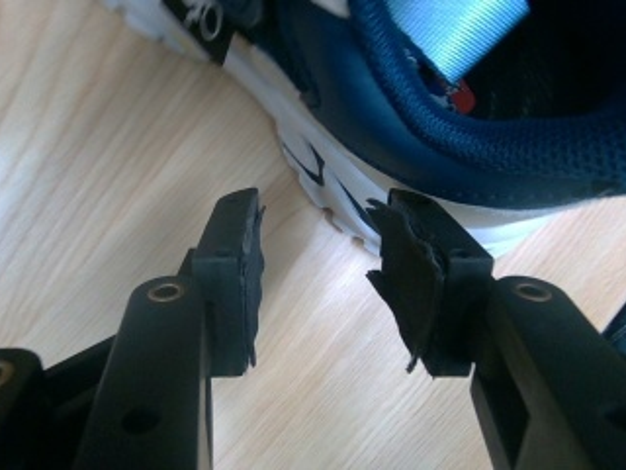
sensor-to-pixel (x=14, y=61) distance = 12.5 cm
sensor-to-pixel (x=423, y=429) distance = 16.6 cm
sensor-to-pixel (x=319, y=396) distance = 15.6 cm
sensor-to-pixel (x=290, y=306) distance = 15.1 cm
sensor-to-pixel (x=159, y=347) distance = 6.2 cm
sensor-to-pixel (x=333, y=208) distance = 14.5 cm
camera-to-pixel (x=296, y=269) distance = 15.0 cm
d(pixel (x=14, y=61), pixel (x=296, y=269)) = 11.1 cm
